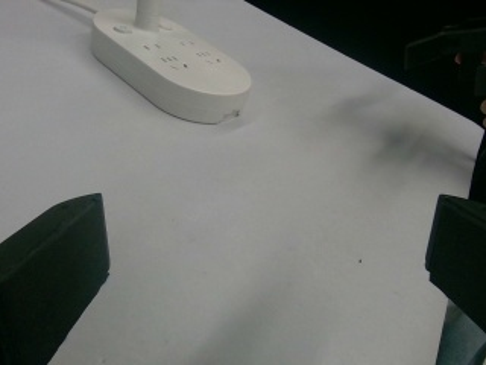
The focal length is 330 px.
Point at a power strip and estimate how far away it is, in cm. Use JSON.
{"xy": [193, 81], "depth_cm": 27.5}
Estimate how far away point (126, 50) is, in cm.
28.3
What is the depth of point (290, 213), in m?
0.240
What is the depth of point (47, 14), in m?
0.354
